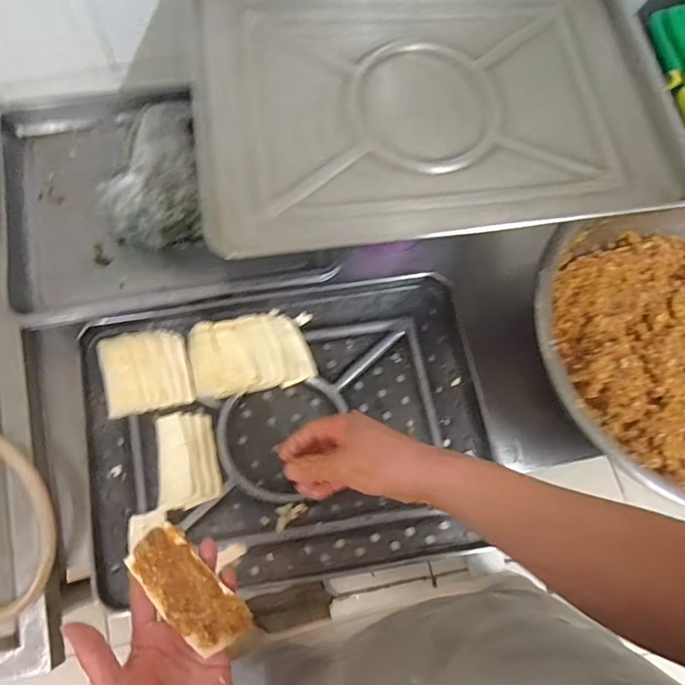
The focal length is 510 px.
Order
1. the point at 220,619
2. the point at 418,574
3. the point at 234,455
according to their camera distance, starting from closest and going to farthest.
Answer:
the point at 220,619 → the point at 234,455 → the point at 418,574

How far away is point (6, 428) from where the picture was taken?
65.1 cm

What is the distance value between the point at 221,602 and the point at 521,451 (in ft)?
1.661

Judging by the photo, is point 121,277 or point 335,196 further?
point 121,277

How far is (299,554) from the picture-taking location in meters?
0.677

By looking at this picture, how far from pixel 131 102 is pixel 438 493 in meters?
0.756

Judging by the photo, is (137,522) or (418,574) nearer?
(137,522)

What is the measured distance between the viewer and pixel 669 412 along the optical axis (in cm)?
68.0

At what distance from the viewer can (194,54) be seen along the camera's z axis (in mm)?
641

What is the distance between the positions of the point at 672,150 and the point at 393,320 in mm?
387

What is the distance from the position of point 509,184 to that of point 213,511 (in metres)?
0.575

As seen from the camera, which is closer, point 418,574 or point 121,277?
point 121,277

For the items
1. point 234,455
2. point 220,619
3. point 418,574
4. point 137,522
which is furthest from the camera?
point 418,574

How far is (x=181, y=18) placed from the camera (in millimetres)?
653

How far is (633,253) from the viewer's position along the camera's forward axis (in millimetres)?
829

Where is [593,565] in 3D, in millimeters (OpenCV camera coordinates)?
(196, 179, 411)

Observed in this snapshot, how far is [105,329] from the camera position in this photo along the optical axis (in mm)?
729

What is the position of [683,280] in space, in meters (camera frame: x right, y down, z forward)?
(0.486, -0.083, 0.809)

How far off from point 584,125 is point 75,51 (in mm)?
705

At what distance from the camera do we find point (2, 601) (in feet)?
1.934

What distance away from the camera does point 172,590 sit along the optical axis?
0.428m

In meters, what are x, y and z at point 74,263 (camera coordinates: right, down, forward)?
(-0.403, -0.118, 0.733)

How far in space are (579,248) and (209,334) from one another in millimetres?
561
